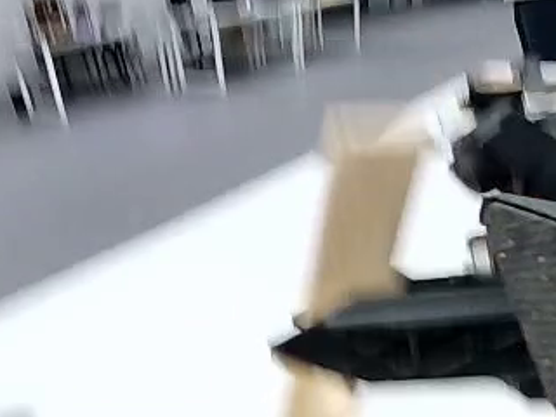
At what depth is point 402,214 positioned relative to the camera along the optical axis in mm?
181

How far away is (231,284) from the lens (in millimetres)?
509

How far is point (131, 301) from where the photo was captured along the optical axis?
49.2cm

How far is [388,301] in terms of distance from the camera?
174 mm

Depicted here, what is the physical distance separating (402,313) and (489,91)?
732 millimetres

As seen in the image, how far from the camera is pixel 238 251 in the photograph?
56.5cm

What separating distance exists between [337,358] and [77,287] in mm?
410

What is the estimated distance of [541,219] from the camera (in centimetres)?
8.5

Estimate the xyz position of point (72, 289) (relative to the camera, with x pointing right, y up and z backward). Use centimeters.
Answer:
(-20.5, -8.0, -51.7)

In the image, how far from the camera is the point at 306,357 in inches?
7.09

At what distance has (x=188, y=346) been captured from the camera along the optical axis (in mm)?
429

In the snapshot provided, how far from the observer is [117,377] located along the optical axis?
0.40 m

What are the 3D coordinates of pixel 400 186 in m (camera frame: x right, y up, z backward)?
(0.041, 0.007, -0.177)

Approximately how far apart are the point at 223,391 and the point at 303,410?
0.544ft

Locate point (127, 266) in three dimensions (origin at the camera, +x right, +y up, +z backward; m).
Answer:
(-0.159, -0.061, -0.550)
